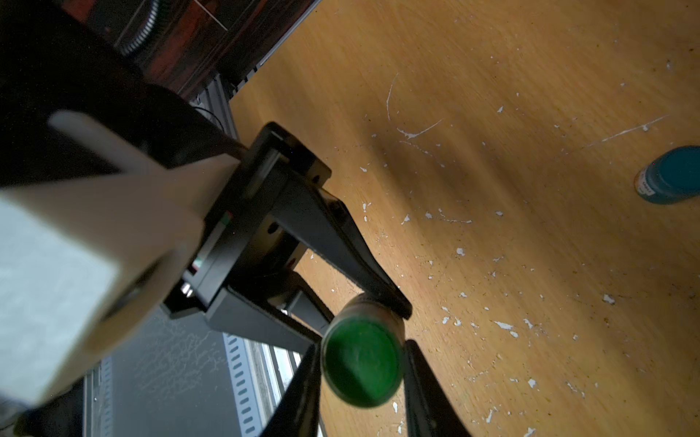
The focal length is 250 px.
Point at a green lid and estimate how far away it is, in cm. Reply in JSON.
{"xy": [363, 374], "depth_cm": 8.6}
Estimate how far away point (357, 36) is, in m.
0.379
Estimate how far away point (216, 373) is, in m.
0.383
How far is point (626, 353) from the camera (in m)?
0.191
